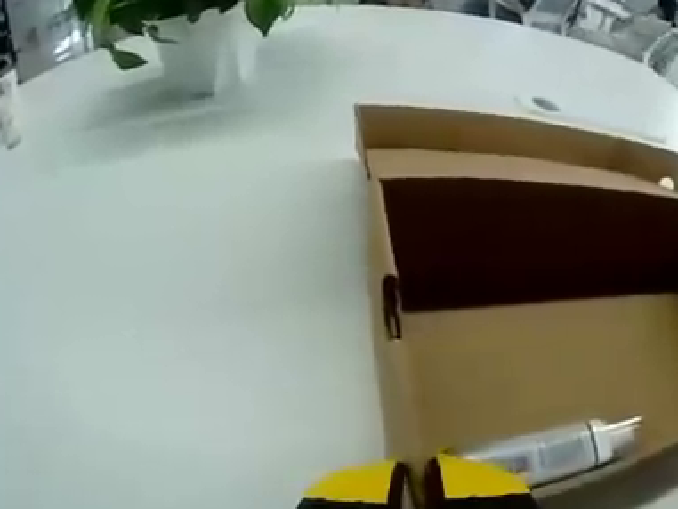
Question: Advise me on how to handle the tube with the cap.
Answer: Grip the tube gently around its body and avoid squeezing hard, so the contents don't get forced out.

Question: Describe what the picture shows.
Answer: A gripper with yellow fingertips is over a white table, beside an open brown box with a capped tube inside, with a potted green plant farther back.

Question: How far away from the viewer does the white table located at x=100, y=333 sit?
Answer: About 24 cm.

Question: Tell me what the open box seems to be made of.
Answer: The open box seems to be made of brown cardboard.

